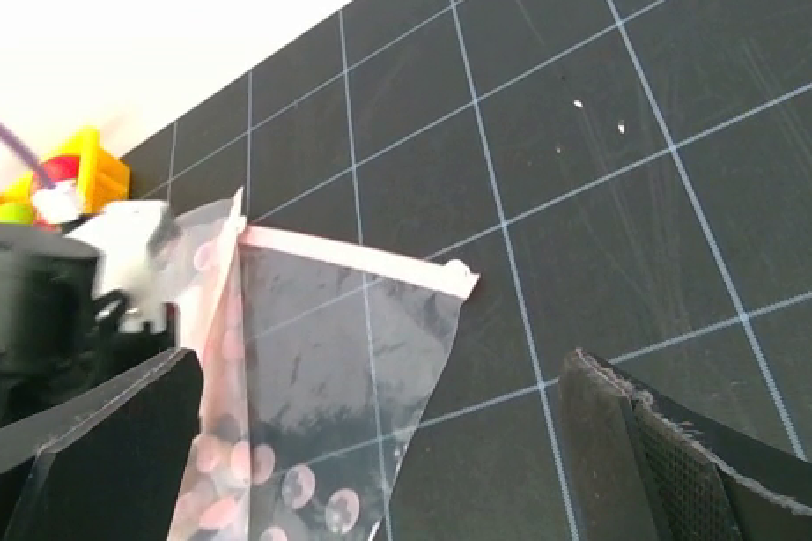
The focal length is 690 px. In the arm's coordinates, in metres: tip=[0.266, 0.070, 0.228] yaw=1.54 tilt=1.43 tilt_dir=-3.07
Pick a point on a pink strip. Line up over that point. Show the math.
Pink strip: at (453, 281)
Spot straight below the gripper: (662, 532)
Gap right in the picture ~ -0.096 m
Gap up in the picture ~ 0.158 m
Picture right, in the arm's axes = (cos(yaw), sin(yaw)) = (cos(1.54), sin(1.54)) = (0.031, 1.000)
Picture up, in the arm's axes = (-sin(yaw), cos(yaw)) = (-1.000, 0.031)
Move = gap right * picture right + gap up * picture up = -0.096 * (0.031, 1.000) + 0.158 * (-1.000, 0.031) = (-0.161, -0.091) m
Goal = tip + move = (0.266, 0.070) + (-0.161, -0.091) = (0.105, -0.021) m
Length of the move = sqrt((-0.161)**2 + (-0.091)**2) = 0.185 m
Lined up before moving (within 0.02 m)? 0.185 >= 0.02, so no
